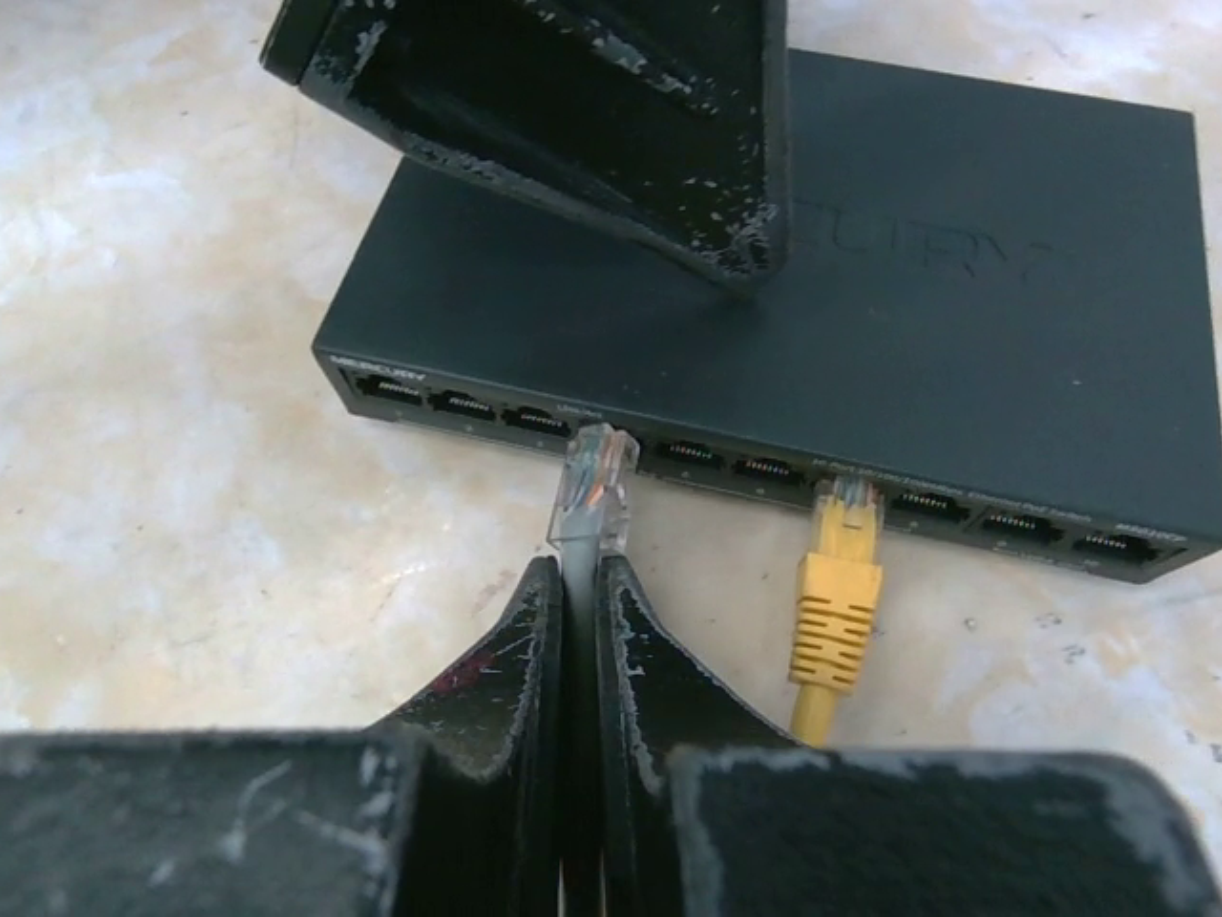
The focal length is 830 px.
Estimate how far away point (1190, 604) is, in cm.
15.7
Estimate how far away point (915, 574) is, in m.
0.160
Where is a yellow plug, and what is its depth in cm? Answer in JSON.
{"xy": [842, 577], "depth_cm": 13.7}
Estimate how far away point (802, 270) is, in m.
0.152
